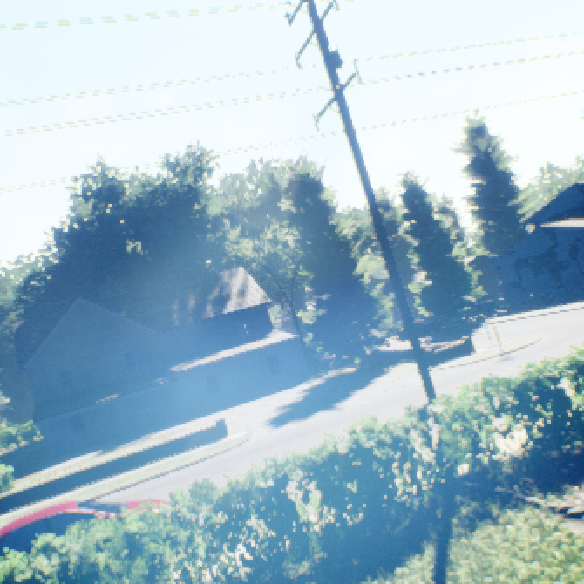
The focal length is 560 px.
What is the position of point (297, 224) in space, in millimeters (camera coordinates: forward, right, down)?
(40406, 193, -4793)

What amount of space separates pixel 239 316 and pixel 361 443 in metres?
38.1

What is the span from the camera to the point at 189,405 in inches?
1579

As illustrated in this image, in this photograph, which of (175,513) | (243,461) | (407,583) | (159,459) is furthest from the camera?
(159,459)

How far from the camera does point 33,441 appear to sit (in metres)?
60.7

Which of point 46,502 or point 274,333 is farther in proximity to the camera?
point 274,333

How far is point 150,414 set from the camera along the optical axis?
144 ft

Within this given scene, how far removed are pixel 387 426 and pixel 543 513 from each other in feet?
10.1

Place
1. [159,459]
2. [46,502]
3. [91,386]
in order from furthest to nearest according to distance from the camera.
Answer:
1. [91,386]
2. [159,459]
3. [46,502]

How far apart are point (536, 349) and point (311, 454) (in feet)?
65.3

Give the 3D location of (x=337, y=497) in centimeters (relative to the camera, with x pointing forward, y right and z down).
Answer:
(999, 77, 371)

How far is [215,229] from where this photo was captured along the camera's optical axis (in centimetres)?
5931

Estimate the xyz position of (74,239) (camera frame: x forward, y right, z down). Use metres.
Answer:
(63.88, -25.84, -6.03)

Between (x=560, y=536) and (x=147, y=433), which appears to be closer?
(x=560, y=536)

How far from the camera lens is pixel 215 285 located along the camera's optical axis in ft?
168

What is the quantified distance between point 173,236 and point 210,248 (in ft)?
13.7

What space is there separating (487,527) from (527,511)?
74 cm

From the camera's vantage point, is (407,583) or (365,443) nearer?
(407,583)

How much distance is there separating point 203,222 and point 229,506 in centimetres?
5177

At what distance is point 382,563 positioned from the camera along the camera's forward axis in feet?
29.2

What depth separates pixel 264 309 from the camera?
1920 inches

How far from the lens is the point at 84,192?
203 feet

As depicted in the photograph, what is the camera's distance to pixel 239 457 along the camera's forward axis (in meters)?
20.5
